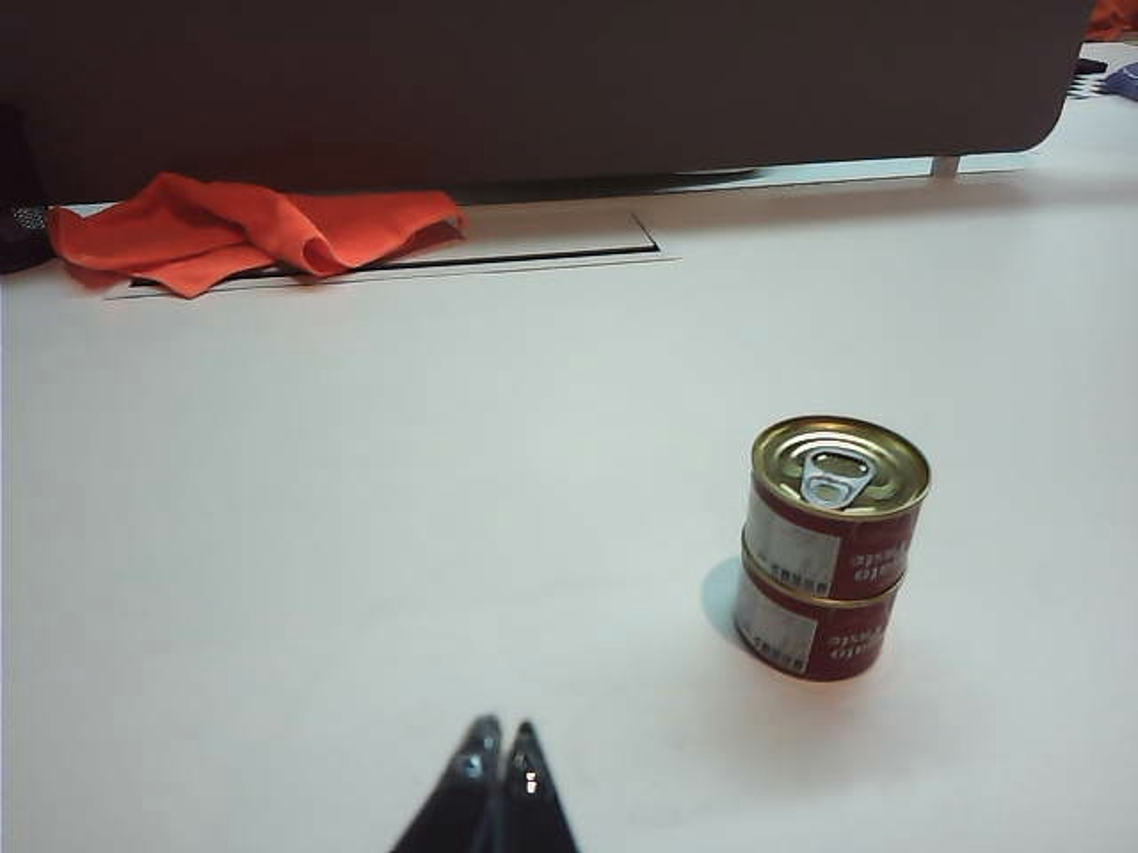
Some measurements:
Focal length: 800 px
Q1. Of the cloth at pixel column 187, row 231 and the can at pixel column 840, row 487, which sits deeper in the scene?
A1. The cloth.

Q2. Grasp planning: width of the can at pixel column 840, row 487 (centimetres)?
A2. Roughly 4.8 centimetres.

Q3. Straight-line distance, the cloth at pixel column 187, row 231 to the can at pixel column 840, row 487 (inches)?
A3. Roughly 22.0 inches.

